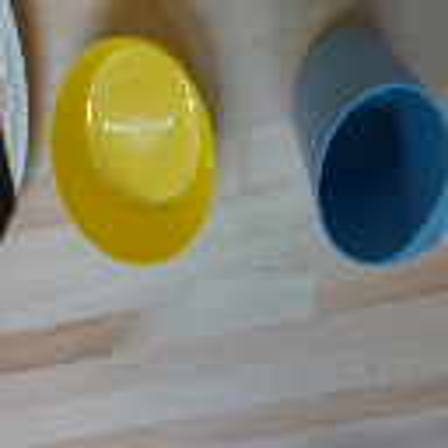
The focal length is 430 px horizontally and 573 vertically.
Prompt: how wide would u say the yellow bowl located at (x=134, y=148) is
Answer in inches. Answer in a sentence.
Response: Edge to edge, the yellow bowl located at (x=134, y=148) spans 4.7 inches.

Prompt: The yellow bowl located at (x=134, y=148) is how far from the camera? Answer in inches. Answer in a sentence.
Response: Along the camera's viewing axis, the yellow bowl located at (x=134, y=148) is 13.9 inches out.

